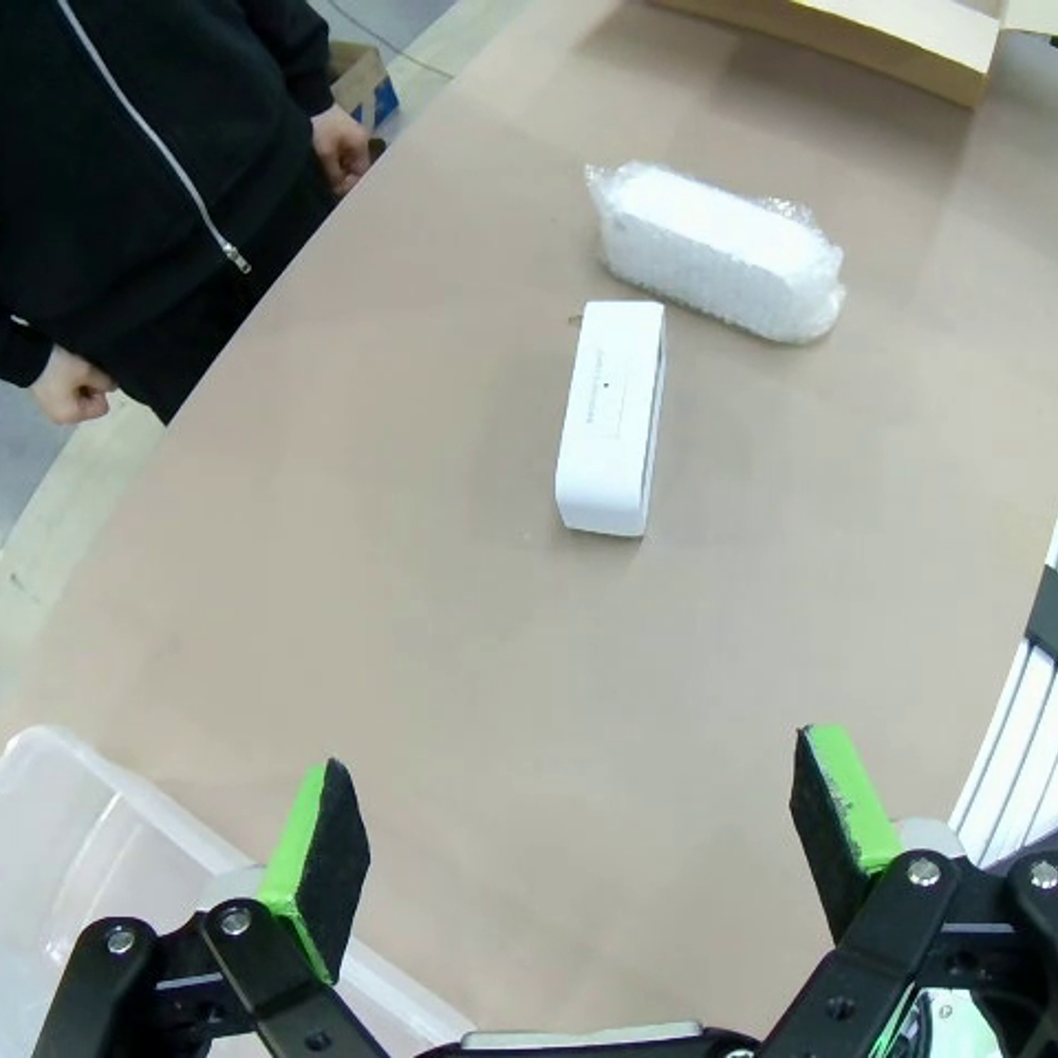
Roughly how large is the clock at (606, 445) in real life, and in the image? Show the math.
Physical size ≈ 14.0 cm
Edge pixels: (598, 533), (621, 301)
Size in the image = √((621 − 598)² + (533 − 301)²) = 233 px
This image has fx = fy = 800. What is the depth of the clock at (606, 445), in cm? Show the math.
Depth = focal length × physical size / size in the image = 800 × 14.0 / 233 = 48.1 cm
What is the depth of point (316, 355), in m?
0.564
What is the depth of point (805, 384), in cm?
50.7
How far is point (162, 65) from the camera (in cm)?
50.9
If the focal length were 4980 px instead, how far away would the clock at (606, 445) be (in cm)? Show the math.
Depth = focal length × physical size / size in the image = 4980 × 14.0 / 233 = 299.2 cm
